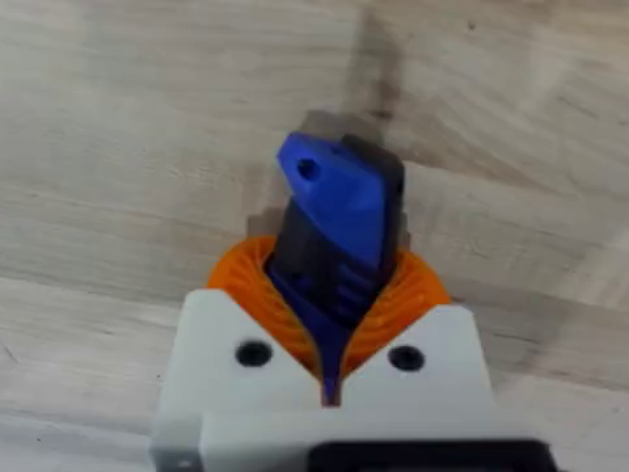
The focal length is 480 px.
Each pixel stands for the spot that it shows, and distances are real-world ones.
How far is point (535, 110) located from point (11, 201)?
21.4cm

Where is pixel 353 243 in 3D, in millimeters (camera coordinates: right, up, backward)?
(14, -3, -178)

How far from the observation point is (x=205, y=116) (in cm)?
18.2

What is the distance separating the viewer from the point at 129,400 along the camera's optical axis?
255 millimetres

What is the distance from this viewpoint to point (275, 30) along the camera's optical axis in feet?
0.551

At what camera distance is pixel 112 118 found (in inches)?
7.24

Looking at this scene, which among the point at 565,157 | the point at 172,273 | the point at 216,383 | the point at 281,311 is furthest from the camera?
the point at 172,273

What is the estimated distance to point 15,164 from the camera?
0.194m

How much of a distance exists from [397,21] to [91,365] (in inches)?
8.41

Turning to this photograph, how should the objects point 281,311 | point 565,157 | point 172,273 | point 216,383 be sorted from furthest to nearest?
point 172,273
point 565,157
point 281,311
point 216,383

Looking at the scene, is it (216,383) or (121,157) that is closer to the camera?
(216,383)

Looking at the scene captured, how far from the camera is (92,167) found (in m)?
0.193

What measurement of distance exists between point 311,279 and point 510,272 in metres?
0.095

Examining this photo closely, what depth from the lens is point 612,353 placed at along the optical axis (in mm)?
235

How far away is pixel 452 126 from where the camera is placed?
0.599 ft

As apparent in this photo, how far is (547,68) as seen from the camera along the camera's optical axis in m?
0.173

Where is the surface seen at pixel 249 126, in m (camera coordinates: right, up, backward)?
(-0.025, 0.042, -0.184)

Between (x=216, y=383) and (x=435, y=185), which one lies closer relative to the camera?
(x=216, y=383)

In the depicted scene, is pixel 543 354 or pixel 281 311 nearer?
pixel 281 311

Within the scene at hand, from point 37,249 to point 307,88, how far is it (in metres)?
0.138

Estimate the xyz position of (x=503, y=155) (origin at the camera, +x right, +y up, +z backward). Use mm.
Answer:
(75, 32, -188)

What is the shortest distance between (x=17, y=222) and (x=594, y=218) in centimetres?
24.4
